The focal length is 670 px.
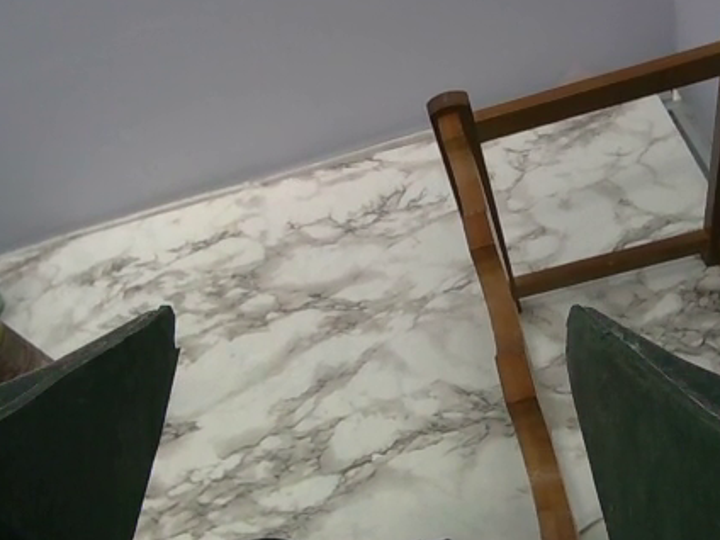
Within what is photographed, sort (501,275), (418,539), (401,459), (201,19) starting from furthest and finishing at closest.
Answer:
(201,19)
(401,459)
(418,539)
(501,275)

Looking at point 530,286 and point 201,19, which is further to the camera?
point 201,19

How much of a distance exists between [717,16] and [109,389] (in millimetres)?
709

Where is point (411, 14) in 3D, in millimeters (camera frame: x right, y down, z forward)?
(57, -284, 724)

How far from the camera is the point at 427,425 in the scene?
1.990 feet

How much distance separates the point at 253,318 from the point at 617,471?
0.653 meters

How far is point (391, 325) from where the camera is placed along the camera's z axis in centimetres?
68.1

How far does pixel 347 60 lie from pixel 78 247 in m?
0.451

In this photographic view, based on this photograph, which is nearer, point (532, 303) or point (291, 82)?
point (532, 303)

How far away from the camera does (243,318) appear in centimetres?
75.0

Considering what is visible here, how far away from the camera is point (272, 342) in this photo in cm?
71.8

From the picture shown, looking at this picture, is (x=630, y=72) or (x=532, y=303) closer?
(x=630, y=72)

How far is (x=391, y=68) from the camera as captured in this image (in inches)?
30.64

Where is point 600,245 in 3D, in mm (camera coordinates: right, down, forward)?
(242, -25, 658)

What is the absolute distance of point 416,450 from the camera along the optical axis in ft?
1.953

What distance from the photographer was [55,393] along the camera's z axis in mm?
101

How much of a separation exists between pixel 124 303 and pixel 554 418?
52.6 centimetres

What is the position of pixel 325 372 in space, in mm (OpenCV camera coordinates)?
(-34, 102, 673)

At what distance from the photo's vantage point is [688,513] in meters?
0.086

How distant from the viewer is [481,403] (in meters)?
0.602

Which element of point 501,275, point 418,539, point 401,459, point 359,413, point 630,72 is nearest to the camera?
point 501,275

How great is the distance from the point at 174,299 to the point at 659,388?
755 mm

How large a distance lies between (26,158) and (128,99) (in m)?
0.167
